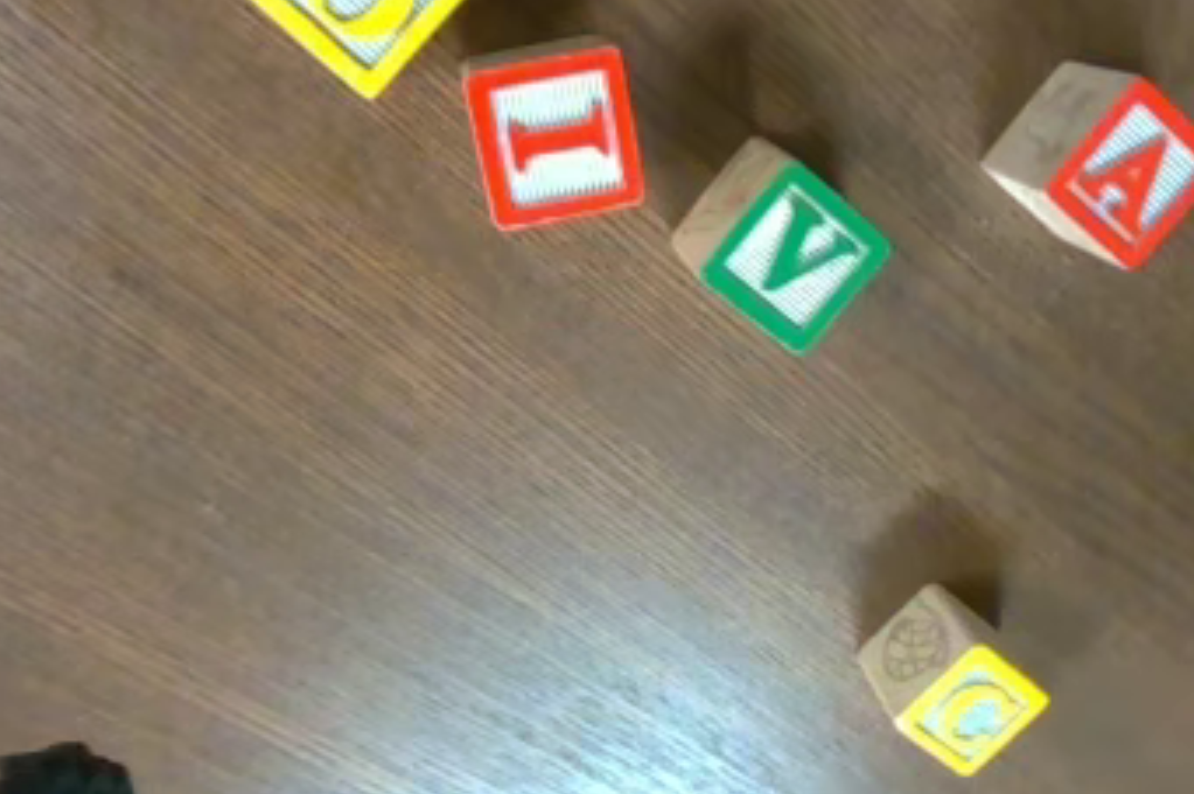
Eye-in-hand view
Operator: I'd like to know the width of the yellow block @ column 982, row 701. Answer in a sentence.
Robot: The physical width of the yellow block @ column 982, row 701 comes out to 1.1 inches.
Operator: Depth of the yellow block @ column 982, row 701 from the viewer? Answer in a sentence.
Robot: The camera's distance to the yellow block @ column 982, row 701 comes out to 11.1 inches.
